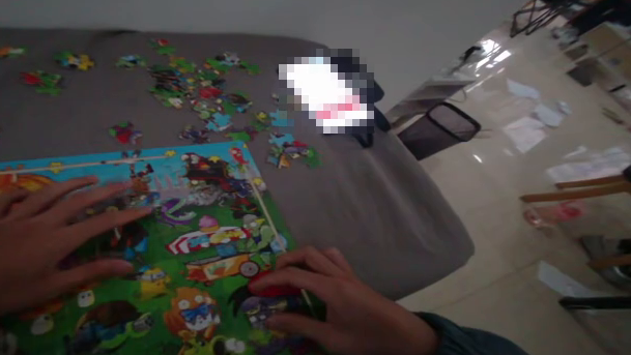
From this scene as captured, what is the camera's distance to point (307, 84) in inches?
19.56

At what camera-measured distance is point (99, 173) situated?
0.292 m

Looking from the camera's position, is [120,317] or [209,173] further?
[209,173]

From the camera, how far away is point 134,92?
0.356 meters

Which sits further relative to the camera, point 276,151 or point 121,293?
point 276,151

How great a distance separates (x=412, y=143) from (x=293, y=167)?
118.7 centimetres

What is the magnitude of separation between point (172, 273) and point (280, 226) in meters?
0.122

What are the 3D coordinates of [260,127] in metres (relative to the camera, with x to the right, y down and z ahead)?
(-0.071, -0.086, 0.414)

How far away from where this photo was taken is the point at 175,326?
255 mm

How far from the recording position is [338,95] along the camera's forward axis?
515 millimetres

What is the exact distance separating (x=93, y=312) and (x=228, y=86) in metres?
0.361

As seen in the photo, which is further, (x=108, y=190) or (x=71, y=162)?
(x=71, y=162)

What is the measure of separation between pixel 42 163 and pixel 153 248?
15.2 cm

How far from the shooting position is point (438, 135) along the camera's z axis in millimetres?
1422

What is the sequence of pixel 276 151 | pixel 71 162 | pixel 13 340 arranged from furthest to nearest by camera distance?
pixel 276 151, pixel 71 162, pixel 13 340

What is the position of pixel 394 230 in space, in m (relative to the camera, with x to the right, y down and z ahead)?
(0.087, 0.081, 0.414)

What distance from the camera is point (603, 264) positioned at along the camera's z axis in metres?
1.783

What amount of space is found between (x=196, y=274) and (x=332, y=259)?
0.405 feet

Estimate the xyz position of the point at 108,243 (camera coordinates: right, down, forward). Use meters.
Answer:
(-0.179, 0.077, 0.265)

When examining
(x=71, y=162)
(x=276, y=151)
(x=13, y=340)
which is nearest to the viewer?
(x=13, y=340)

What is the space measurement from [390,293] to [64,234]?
0.312m

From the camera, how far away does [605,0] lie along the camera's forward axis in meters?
4.217

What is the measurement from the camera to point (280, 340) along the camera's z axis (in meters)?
0.285
